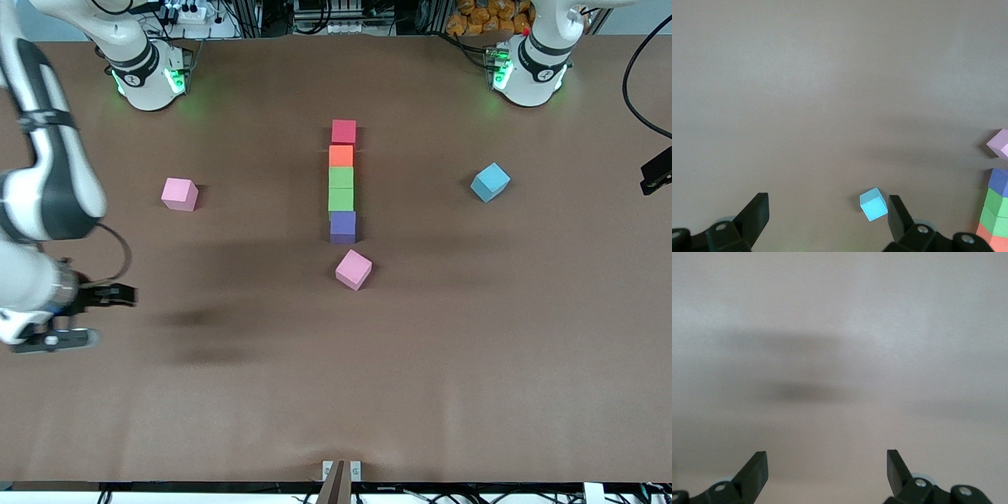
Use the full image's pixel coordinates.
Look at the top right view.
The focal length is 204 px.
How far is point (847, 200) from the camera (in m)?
0.647
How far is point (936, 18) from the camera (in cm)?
53.9
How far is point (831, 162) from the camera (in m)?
0.626
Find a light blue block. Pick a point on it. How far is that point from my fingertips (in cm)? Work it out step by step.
Where the fingertips would meet: at (828, 205), depth ≈ 16.4 cm
Light blue block: at (874, 203), depth ≈ 57.5 cm
Forward = object depth − fingertip depth = 57.5 − 16.4 = 41.1 cm
Right of the fingertips ≈ 10.3 cm
Down from the fingertips ≈ 15.2 cm
Total distance = √(forward² + right² + down²) = √(41.1² + 10.3² + 15.2²) = 45.0 cm
